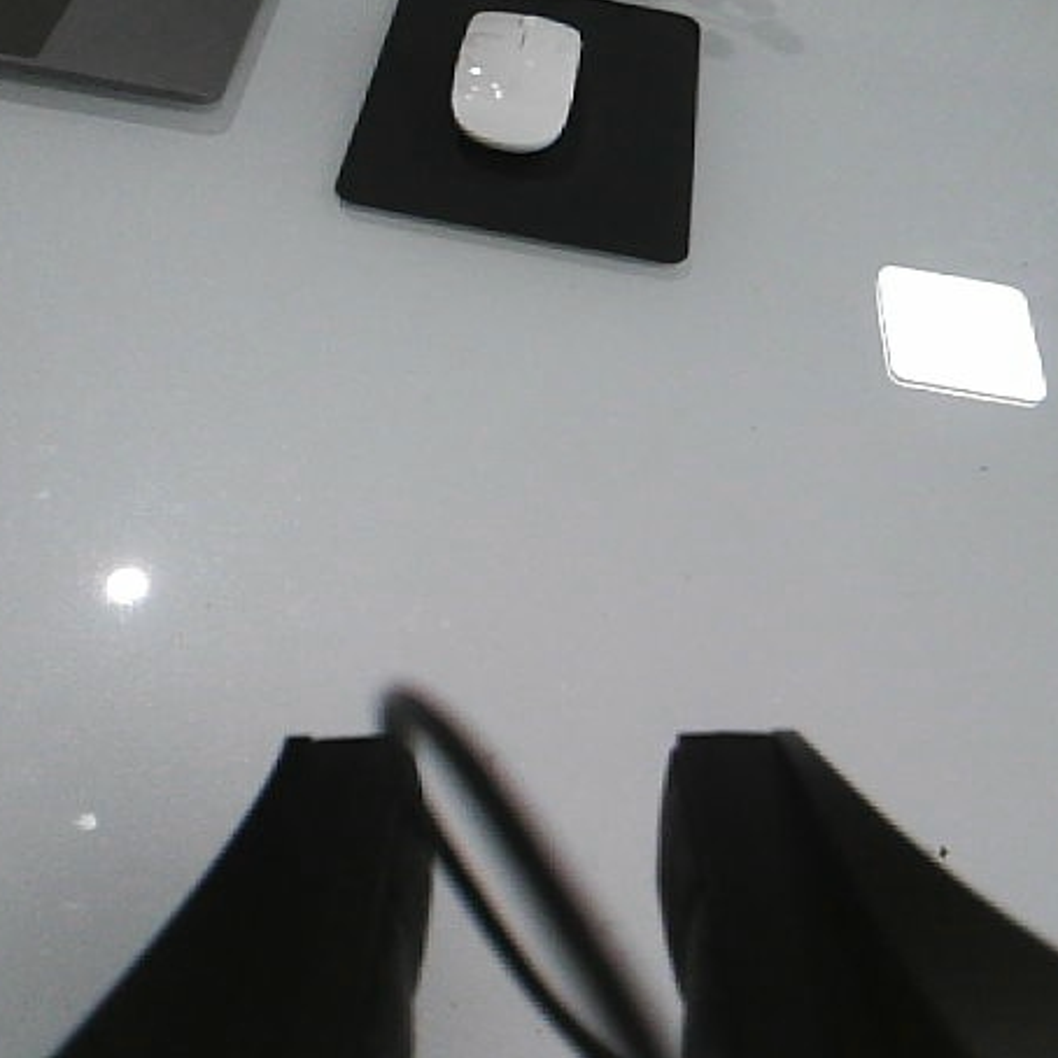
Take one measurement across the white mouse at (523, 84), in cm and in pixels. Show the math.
Physical span ≈ 5.7 cm
Opposite edges: (454, 71), (571, 93)
Span in pixels = √((571 - 454)² + (93 - 71)²) = 119 px
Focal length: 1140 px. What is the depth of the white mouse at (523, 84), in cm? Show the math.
Distance = focal length · physical span / span in pixels = 1140 · 5.7 / 119 = 54.6 cm
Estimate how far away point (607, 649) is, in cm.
40.3
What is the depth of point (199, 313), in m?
0.469
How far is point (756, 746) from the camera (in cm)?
10.9
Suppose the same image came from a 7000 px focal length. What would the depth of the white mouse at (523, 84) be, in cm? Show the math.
Distance = focal length · physical span / span in pixels = 7000 · 5.7 / 119 = 335.3 cm
